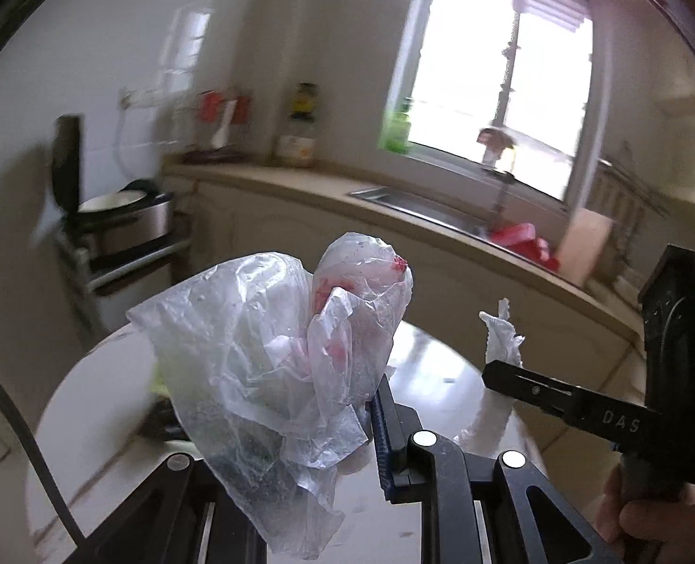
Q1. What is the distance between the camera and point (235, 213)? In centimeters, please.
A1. 99 centimeters

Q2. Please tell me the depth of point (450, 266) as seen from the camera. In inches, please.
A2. 31 inches

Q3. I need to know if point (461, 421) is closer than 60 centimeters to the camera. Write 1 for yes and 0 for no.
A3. 1

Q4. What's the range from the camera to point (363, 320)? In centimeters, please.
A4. 11 centimeters

